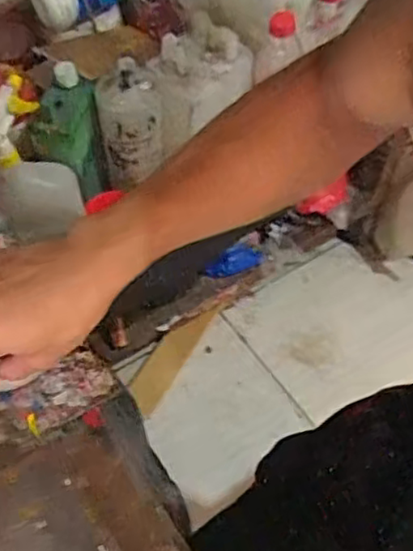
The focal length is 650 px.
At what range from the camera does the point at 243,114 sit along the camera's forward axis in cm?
46.3

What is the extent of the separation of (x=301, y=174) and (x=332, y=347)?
2.558 feet

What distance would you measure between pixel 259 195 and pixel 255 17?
0.474 m

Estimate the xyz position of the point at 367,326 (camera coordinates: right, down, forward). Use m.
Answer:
(0.280, 0.098, 1.230)

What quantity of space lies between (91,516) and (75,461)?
0.044 metres

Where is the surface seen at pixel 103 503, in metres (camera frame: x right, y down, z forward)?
(-0.075, 0.167, 0.456)

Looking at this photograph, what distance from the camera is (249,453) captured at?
1.064 m

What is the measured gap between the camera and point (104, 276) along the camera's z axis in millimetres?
398

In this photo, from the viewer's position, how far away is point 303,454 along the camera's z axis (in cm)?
54.6

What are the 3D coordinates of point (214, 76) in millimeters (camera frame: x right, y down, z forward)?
(4, -241, 843)

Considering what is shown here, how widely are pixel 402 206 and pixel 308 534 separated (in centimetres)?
80.0

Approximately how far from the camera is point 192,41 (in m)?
0.820

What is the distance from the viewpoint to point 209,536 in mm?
512

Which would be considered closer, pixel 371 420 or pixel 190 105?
pixel 371 420

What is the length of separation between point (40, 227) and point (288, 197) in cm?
42.2

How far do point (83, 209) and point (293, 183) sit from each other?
42.8 centimetres

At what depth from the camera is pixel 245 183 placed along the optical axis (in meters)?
0.460

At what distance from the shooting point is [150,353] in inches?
45.89

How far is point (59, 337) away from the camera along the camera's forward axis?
0.398 meters
